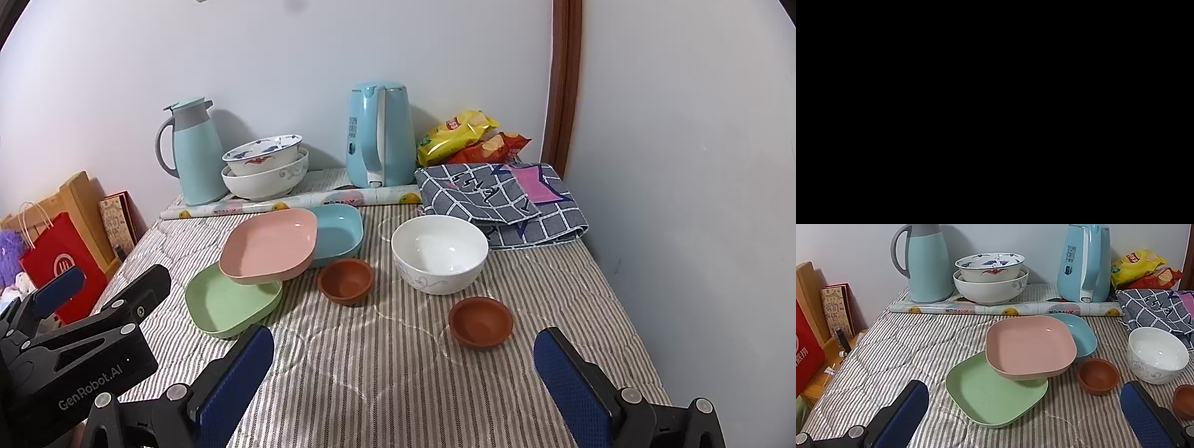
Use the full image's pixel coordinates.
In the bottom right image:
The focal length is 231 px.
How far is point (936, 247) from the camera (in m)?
0.546
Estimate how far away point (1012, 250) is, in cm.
66.7
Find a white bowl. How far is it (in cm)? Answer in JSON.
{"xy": [1157, 354], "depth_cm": 39.4}
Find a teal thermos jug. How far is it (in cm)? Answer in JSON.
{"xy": [926, 257], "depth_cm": 53.8}
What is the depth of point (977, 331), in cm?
49.9
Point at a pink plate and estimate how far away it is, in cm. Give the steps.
Position in the image: (1030, 348)
Endpoints: (986, 351), (1075, 344)
Apparent size = √((1075 - 986)² + (351 - 344)²) = 89 px
Actual size ≈ 14.5 cm
Depth = focal length · actual size / apparent size = 231 · 14.5 / 89 = 37.6 cm
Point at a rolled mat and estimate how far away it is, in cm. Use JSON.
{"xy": [1006, 310], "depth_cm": 53.8}
